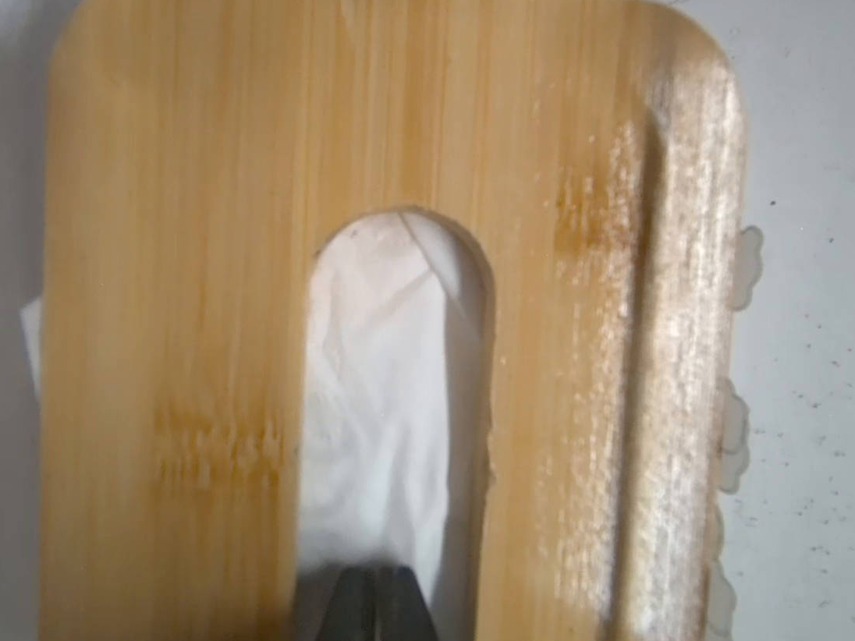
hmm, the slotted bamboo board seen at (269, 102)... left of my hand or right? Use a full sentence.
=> For alignment with the slotted bamboo board, the direction of travel is left.
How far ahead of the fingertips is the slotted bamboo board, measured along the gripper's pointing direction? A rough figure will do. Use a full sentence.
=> The remaining forward travel before the fingers are even with the slotted bamboo board is 3 cm.
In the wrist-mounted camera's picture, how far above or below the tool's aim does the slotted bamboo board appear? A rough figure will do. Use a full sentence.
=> To line the gripper up with the slotted bamboo board in its own frame, it must move 7 cm up.
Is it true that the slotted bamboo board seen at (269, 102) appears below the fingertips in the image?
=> No.
